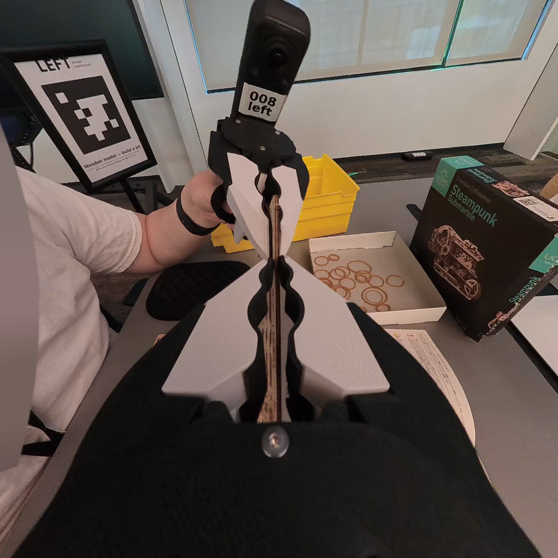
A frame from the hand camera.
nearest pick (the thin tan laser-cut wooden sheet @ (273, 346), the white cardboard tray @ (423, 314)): The thin tan laser-cut wooden sheet
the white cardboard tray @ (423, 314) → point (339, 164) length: 2755 millimetres
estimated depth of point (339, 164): 2675 millimetres
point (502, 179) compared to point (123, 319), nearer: Point (502, 179)
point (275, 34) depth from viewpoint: 165 millimetres
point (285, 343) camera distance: 340 millimetres
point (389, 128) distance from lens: 2473 millimetres
